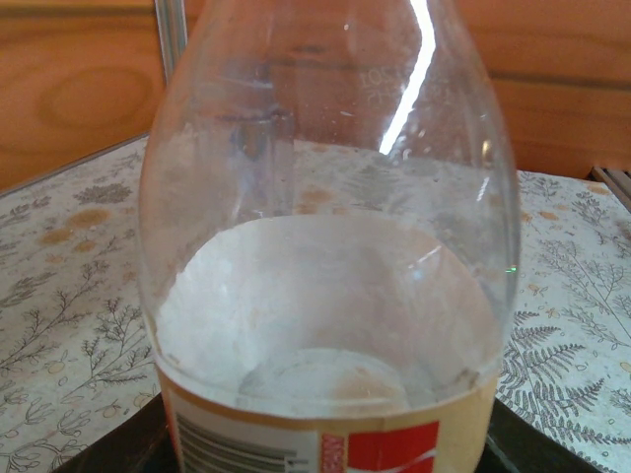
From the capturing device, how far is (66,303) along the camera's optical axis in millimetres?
291

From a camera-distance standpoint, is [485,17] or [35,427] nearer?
[35,427]

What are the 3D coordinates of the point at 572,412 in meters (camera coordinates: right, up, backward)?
(0.156, -0.107, -0.231)

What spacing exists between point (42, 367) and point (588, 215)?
560mm

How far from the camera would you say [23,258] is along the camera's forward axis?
0.34 metres

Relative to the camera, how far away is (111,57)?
0.60m

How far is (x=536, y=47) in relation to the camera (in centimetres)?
54.4

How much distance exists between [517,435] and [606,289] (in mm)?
358

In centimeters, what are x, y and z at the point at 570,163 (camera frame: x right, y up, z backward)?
(40.4, 11.6, -60.6)

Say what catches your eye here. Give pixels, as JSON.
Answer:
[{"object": "labelled bottle", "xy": [325, 296]}]

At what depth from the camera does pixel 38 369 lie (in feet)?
0.78

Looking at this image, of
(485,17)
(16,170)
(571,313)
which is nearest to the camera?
(571,313)

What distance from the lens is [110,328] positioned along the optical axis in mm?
272

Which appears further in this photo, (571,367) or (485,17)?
(485,17)

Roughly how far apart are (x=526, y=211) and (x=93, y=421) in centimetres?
47.4

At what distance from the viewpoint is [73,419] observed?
8.36 inches

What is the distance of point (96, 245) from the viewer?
1.176ft

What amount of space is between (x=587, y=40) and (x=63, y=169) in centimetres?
73.5
